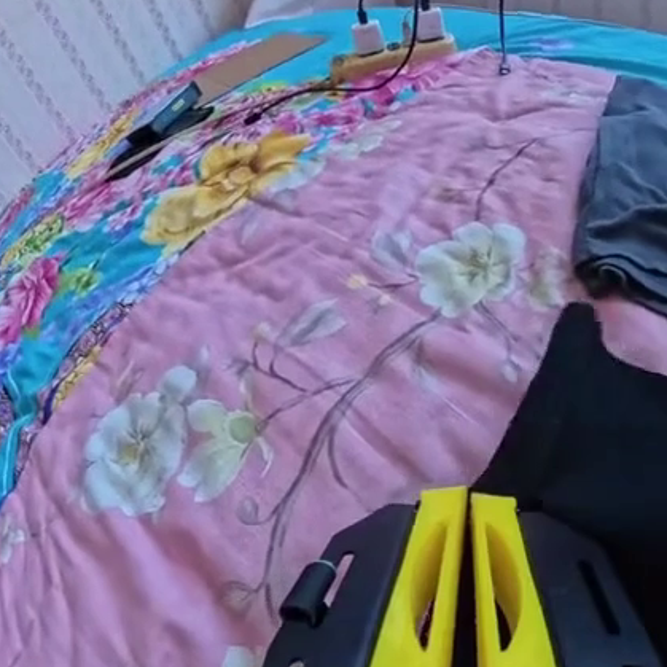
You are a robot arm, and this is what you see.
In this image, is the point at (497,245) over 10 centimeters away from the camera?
Yep.
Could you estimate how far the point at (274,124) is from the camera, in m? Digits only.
0.603
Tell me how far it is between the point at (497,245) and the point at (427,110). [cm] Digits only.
26.7
